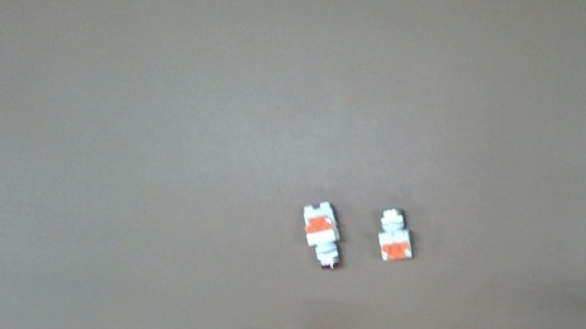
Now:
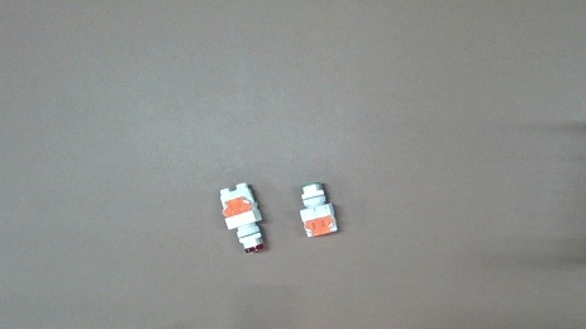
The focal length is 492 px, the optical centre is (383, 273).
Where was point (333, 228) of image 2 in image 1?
[408, 253]
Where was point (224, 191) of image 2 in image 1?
[308, 208]
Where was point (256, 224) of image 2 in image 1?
[334, 243]
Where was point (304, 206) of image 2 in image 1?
[383, 230]
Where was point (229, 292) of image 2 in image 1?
[301, 305]
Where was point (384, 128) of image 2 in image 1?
[467, 162]
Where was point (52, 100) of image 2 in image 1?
[160, 111]
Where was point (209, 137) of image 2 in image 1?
[299, 156]
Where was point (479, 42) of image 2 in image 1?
[569, 87]
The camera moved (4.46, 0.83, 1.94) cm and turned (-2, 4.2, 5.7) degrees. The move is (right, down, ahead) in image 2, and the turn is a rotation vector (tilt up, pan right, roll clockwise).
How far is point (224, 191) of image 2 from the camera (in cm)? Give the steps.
Match in image 1: (308, 208)
Lens distortion: small
With the camera's turn undone = (308, 208) rotated by (2, -4.2, -5.7) degrees = (263, 199)
Shift in x = 263 - 224 = 39 px
Pixels from centre = 263 - 383 = -120 px
Depth = (focal length * move right - pixels from centre * move ahead) / shift = (492 * 4.46 - (-120) * 1.94) / 39 = (2194.32 - (-232.8)) / 39 = 2427.12 / 39 = 62.2 cm
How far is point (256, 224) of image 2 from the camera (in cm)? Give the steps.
Match in image 1: (334, 243)
Lens distortion: small
With the camera's turn undone = (334, 243) rotated by (2, -4.2, -5.7) degrees = (293, 232)
Shift in x = 293 - 256 = 37 px
Pixels from centre = 293 - 383 = -90 px
Depth = (focal length * move right - pixels from centre * move ahead) / shift = (492 * 4.46 - (-90) * 1.94) / 37 = (2194.32 - (-174.6)) / 37 = 2368.92 / 37 = 64.0 cm
